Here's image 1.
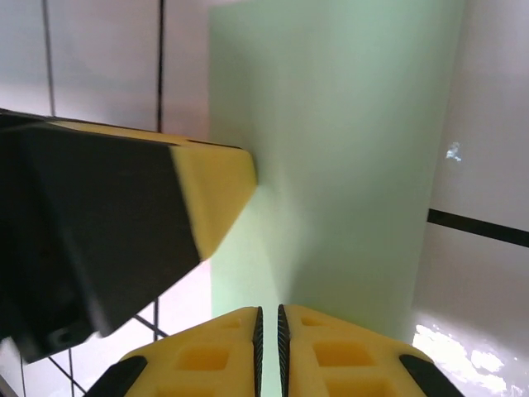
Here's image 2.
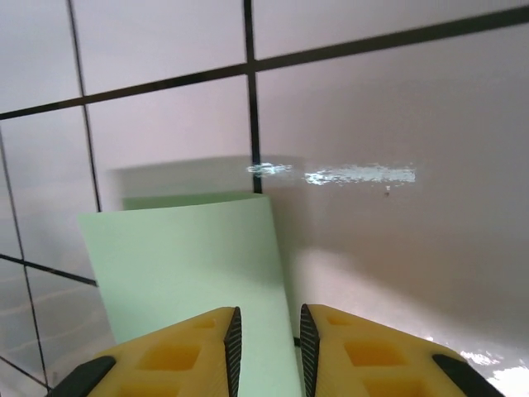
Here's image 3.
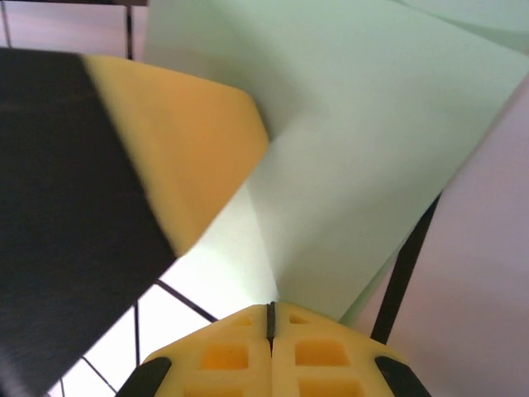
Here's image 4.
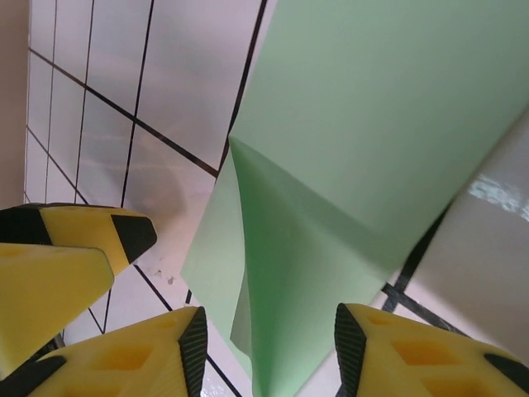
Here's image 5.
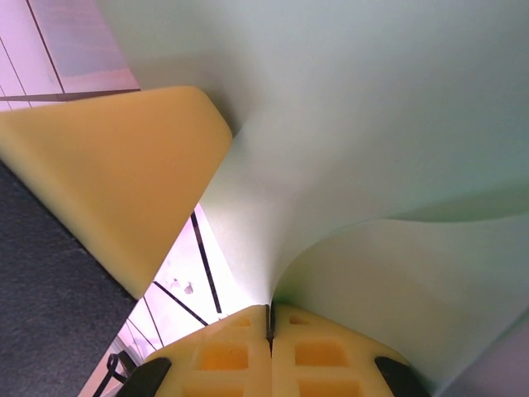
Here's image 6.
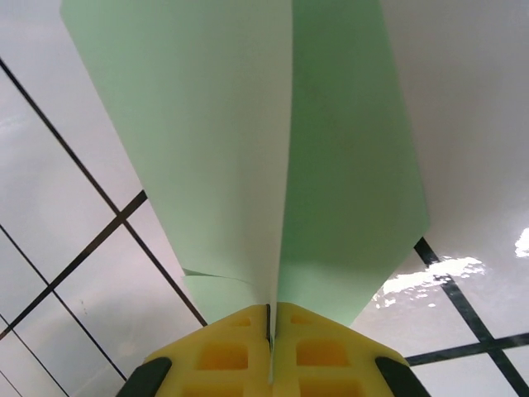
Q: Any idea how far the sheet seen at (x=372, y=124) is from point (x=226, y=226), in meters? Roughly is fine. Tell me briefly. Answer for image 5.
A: I get 0.06 metres.
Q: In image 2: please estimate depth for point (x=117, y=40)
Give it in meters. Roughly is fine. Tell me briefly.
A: Point (x=117, y=40) sits about 0.14 metres away.
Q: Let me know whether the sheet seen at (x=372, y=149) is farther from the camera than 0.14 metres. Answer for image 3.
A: no
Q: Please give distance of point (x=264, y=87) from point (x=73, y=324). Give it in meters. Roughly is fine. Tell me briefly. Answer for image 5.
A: The distance is about 0.05 metres.
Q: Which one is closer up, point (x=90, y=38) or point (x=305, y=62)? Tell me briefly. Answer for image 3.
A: The closer one is point (x=305, y=62).
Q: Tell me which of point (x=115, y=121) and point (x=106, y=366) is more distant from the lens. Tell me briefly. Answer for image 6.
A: The more distant is point (x=106, y=366).
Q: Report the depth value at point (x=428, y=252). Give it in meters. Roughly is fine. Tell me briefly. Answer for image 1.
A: It's roughly 0.10 metres from the lens.
